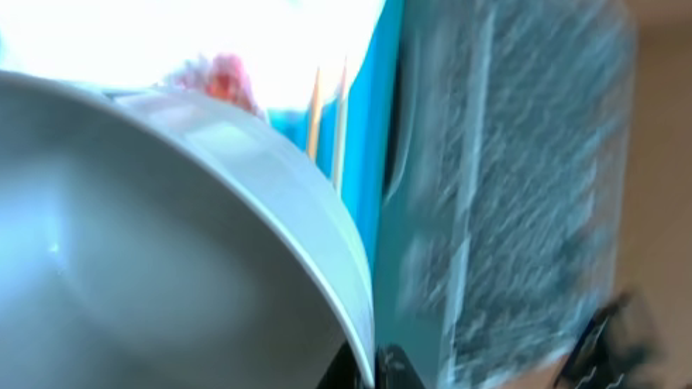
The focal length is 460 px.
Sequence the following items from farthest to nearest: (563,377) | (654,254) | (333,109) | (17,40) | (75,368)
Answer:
(654,254), (563,377), (333,109), (17,40), (75,368)

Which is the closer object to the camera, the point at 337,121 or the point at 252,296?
the point at 252,296

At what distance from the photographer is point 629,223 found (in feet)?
2.862

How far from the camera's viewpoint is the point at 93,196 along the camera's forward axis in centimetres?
14.2

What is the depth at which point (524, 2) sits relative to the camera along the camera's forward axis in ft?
1.757

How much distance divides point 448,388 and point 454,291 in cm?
8.1

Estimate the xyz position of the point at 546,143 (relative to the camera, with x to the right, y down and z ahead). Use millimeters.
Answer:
(268, -69, 598)

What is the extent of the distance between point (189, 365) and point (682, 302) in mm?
944

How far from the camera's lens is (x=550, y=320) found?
24.32 inches

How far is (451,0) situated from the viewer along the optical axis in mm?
406

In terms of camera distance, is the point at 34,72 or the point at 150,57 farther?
the point at 150,57

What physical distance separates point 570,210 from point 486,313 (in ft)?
0.897

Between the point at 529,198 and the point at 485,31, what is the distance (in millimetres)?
260

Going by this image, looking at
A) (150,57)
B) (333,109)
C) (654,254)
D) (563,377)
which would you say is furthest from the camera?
(654,254)

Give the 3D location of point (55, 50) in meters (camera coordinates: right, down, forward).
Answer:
(-0.141, -0.070, 0.230)

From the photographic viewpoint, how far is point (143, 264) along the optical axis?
0.492 feet

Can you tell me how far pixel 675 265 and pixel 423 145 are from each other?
0.706m

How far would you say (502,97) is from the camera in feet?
1.679

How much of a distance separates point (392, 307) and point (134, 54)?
280mm

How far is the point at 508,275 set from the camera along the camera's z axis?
532 millimetres

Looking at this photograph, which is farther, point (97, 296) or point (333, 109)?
point (333, 109)

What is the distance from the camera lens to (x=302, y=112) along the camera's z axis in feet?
1.108

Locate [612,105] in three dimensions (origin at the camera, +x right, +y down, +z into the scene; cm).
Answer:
(47.2, -15.9, 78.2)
